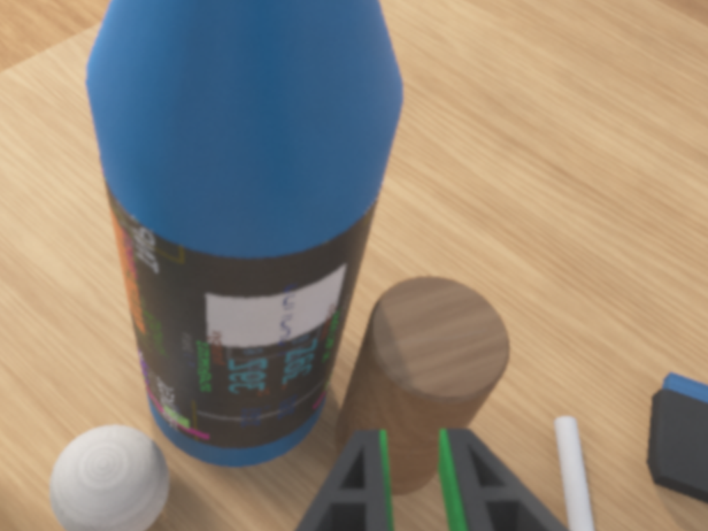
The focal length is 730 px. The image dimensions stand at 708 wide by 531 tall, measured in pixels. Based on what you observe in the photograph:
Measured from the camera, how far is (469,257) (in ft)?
0.907

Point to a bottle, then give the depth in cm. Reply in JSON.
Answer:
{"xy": [245, 130], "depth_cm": 11.0}

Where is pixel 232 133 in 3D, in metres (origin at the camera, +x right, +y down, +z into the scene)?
(-0.019, -0.020, 0.110)

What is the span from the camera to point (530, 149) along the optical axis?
1.036 ft

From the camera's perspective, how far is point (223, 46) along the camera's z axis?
4.08 inches

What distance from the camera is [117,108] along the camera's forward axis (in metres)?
0.116

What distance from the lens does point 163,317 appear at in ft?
0.509

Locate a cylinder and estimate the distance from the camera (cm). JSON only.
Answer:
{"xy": [422, 372], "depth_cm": 16.7}

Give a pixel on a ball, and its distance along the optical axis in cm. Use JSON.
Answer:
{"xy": [108, 485], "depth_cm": 18.0}

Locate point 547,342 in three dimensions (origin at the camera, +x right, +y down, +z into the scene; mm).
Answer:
(69, 27, 260)

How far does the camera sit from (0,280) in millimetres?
242

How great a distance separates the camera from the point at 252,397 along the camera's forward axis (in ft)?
0.587

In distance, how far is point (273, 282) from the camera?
138 millimetres

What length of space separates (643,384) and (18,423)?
0.671ft
